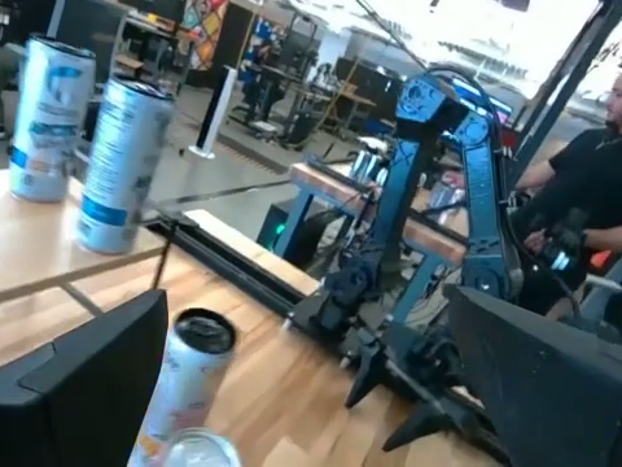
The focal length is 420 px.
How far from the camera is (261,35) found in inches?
180.47

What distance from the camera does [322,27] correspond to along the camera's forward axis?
15.062ft

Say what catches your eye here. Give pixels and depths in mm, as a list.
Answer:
- pale can (187, 370): 317 mm

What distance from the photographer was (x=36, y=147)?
387 mm

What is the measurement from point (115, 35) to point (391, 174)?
277.0 centimetres

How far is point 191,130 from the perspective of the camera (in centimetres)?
466.4

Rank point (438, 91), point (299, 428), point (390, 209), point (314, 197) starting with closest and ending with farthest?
point (299, 428)
point (438, 91)
point (390, 209)
point (314, 197)

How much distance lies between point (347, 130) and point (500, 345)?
188.16 inches

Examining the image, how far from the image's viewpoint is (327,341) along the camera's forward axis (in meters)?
0.664

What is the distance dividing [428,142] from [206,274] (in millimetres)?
417

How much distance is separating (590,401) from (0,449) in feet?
0.277

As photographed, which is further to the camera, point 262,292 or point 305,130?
point 305,130

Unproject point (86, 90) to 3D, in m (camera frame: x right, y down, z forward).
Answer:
(-0.219, -0.140, 0.391)

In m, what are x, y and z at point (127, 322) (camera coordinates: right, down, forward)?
(-0.037, 0.018, 0.081)

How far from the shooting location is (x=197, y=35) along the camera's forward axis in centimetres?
424.0

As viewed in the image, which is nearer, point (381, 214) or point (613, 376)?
point (613, 376)

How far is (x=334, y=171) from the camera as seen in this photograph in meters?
1.929

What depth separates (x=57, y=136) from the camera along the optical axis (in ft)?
1.284
